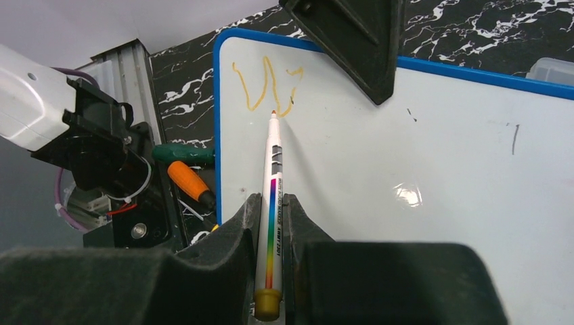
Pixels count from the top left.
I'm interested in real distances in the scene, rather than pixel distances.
direct distance the spot at (537, 149)–the spot at (24, 190):
23.1 inches
range to the spot at (172, 150):
15.1 inches
the spot at (24, 190) camera range:
16.7 inches
the spot at (16, 83) camera distance:
9.0 inches
dist the spot at (481, 53) to the spot at (172, 150):
17.7 inches
